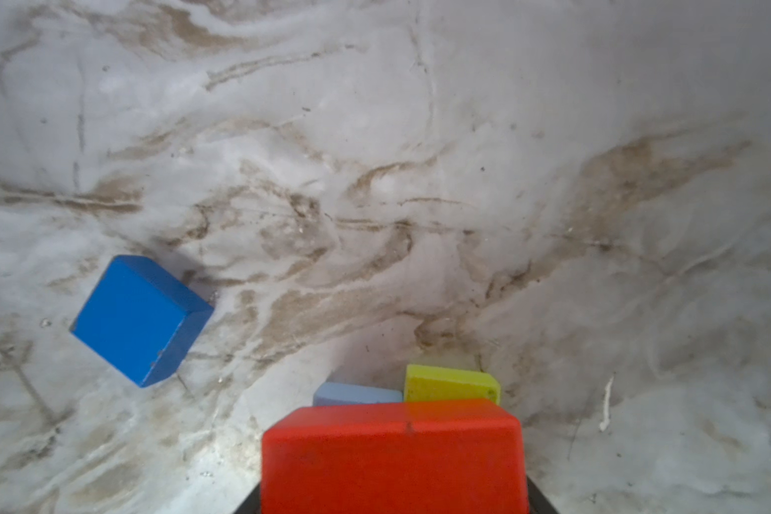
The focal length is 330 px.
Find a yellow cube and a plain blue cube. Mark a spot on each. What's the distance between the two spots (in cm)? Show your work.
Yellow cube: at (433, 383), depth ≈ 10.6 cm
Plain blue cube: at (142, 317), depth ≈ 10.7 cm
Difference across the image ≈ 9.6 cm
Depth difference = 10.7 - 10.6 = 0.1 cm
Distance = √(difference across the image² + depth difference²) = √(9.6² + 0.1²) = 9.6 cm
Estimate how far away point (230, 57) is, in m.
0.12
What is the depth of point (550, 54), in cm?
11.4
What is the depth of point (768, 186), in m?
0.11
